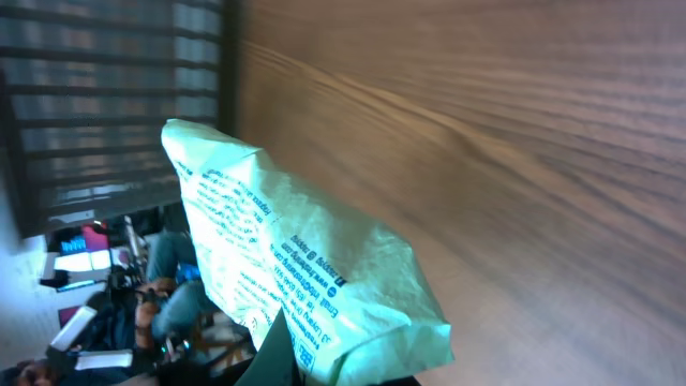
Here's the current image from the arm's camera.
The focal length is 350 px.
Q: How far away does the surface at 550,296 sit from the point where this was shot?
A: about 18.4 cm
Q: Which object lies further away from the lens, the surface at 367,164 or the surface at 298,72?
A: the surface at 298,72
Q: How far is the surface at 550,296 from the surface at 398,306?
A: about 15.8 cm
Q: What's the z-distance of the surface at 295,197 from the camera?
A: about 8.6 cm
Q: Report the depth value at the surface at 38,34.
A: about 34.0 cm
Q: Estimate depth: the surface at 601,206.
A: about 16.1 cm
Q: Now find how far the surface at 38,34 is from the surface at 367,164.
A: about 34.9 cm
